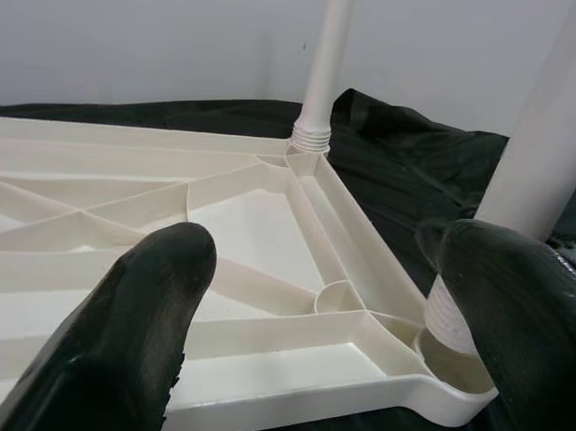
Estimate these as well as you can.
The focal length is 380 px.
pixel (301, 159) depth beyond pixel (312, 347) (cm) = 21
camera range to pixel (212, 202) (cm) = 36
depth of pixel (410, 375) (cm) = 21
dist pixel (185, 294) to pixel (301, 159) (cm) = 38
